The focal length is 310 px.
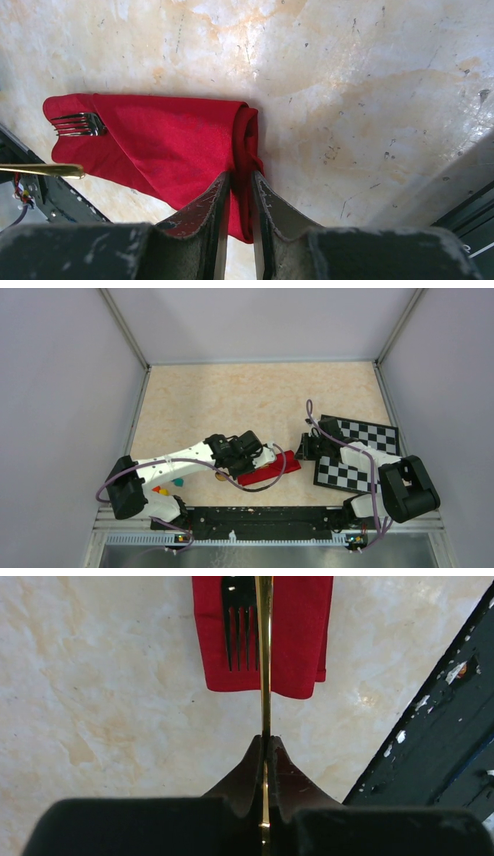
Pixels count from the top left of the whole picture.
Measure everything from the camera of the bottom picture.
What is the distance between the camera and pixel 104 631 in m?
0.223

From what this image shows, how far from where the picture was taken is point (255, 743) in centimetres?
13.7

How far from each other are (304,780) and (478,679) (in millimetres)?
180

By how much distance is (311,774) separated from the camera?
0.270 metres

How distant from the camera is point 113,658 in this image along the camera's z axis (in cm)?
23.4

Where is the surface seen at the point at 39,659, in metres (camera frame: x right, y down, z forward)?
(-0.156, -0.043, 0.244)

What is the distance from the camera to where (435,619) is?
18.4 centimetres

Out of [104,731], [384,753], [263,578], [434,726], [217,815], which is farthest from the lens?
[104,731]

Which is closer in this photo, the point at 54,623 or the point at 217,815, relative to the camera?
the point at 217,815

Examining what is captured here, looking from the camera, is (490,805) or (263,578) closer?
(263,578)

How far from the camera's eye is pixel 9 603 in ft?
0.725

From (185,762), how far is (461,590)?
0.790 ft

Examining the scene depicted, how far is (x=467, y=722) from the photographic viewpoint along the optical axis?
217 mm

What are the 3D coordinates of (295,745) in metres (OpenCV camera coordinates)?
(0.040, 0.024, 0.255)

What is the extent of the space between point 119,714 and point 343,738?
183 mm

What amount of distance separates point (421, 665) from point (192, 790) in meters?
0.223

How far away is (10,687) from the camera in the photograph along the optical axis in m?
0.263

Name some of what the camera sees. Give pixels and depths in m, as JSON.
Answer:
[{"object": "black fork", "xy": [240, 617], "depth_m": 0.188}, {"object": "thin gold utensil", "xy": [265, 639], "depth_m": 0.134}]
